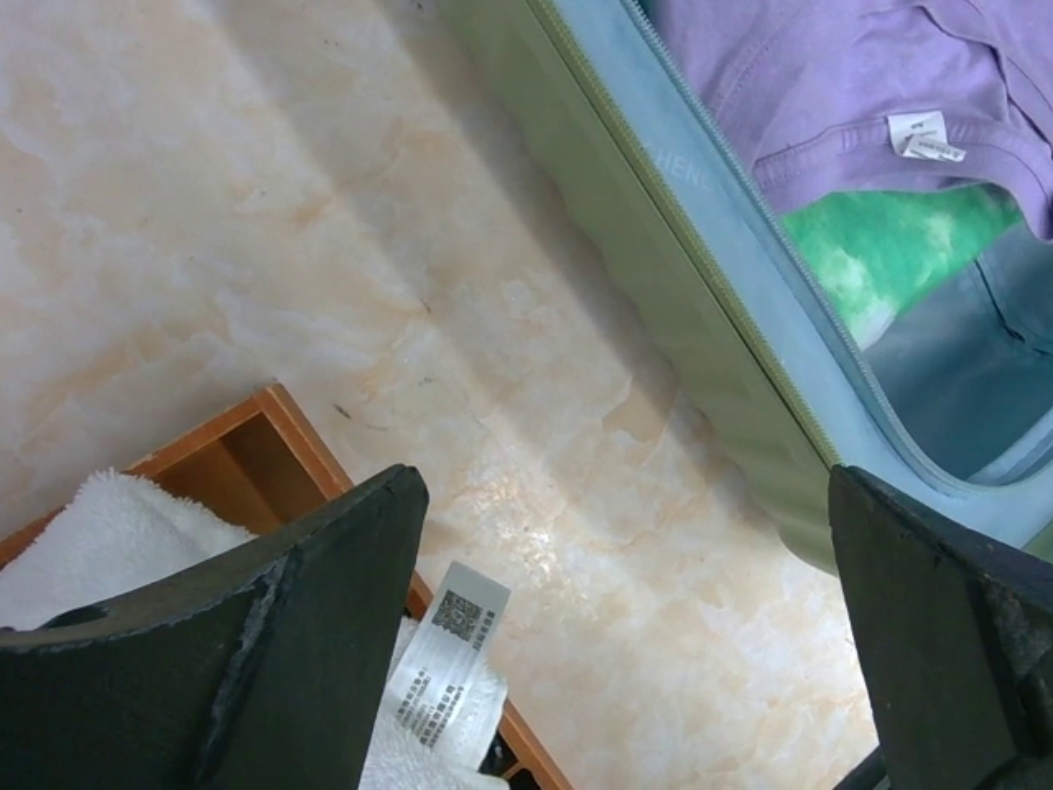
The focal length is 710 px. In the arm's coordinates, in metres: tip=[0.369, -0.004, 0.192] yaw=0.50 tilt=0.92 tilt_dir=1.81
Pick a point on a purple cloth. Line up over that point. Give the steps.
Purple cloth: pixel (803, 69)
Where the gripper would land: (495, 441)
Error right in the picture ≈ 0.109 m
Error up in the picture ≈ 0.151 m
Picture right, in the arm's axes = (cos(yaw), sin(yaw)) = (cos(0.50), sin(0.50)) = (0.878, 0.479)
Picture up, in the arm's axes = (-sin(yaw), cos(yaw)) = (-0.479, 0.878)
Move = error right * picture right + error up * picture up = 0.109 * (0.878, 0.479) + 0.151 * (-0.479, 0.878) = (0.023, 0.185) m
Target = tip + move = (0.369, -0.004) + (0.023, 0.185) = (0.392, 0.181) m
Length of the move = sqrt(0.023^2 + 0.185^2) = 0.186 m
Lined up to begin with (within 0.02 m)? 0.186 >= 0.02, so no
